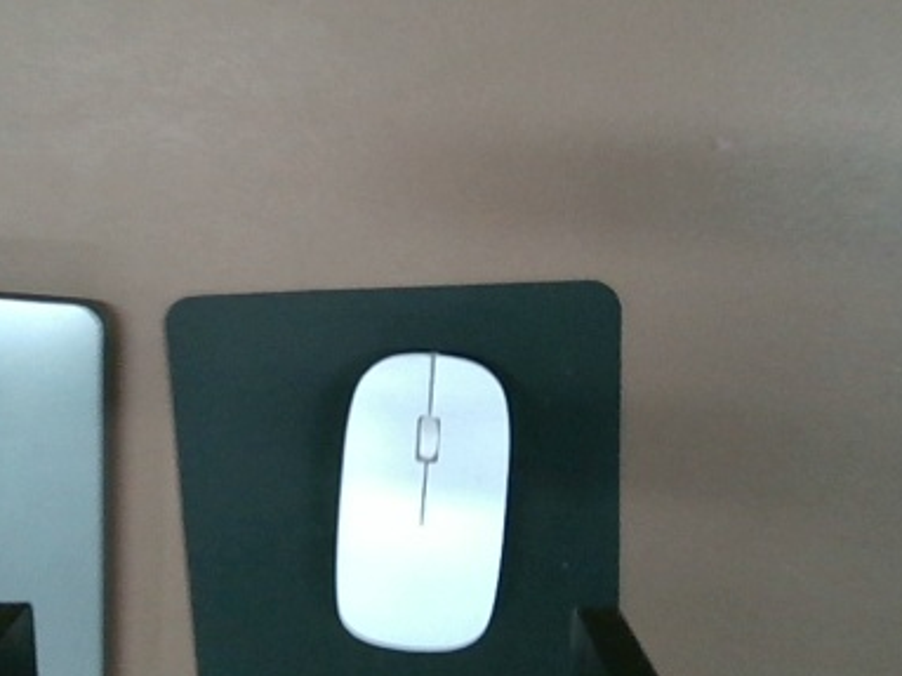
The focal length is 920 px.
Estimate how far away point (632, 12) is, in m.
0.31
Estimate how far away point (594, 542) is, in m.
0.34
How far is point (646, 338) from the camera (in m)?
0.33
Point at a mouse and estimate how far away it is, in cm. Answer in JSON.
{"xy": [425, 486], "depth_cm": 31.7}
